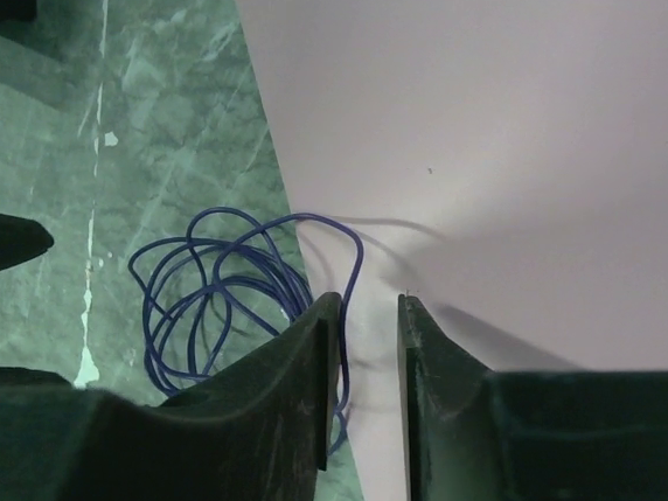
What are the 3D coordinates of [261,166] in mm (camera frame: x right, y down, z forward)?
(-26, -30, 185)

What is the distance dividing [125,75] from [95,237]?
7.9 centimetres

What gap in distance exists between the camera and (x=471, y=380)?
0.079 metres

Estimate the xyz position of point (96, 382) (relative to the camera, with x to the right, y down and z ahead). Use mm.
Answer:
(-123, 69, 279)

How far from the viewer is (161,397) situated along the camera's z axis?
249 mm

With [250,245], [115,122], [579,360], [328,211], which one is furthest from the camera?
[115,122]

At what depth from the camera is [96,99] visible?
22.8 cm

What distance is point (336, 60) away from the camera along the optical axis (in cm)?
15.6

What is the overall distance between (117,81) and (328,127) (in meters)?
0.108

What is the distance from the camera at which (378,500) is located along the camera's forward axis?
0.187 m

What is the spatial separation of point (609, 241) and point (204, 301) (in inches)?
6.15

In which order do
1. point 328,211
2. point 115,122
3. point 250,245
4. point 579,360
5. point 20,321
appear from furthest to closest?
point 20,321 → point 115,122 → point 250,245 → point 328,211 → point 579,360

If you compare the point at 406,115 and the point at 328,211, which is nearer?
the point at 406,115

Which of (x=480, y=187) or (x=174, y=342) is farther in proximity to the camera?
(x=174, y=342)

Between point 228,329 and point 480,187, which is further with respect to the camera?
point 228,329

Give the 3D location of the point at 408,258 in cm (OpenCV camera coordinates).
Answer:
(2.4, 0.3, 15.8)

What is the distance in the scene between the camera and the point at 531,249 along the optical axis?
0.445 feet

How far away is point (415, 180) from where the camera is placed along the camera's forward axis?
151 mm

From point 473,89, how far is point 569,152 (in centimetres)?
3.1

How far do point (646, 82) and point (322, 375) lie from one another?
10.1 centimetres

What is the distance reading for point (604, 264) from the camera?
0.126 m

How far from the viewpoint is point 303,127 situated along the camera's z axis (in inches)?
6.62

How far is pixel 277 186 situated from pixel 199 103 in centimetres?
4.6
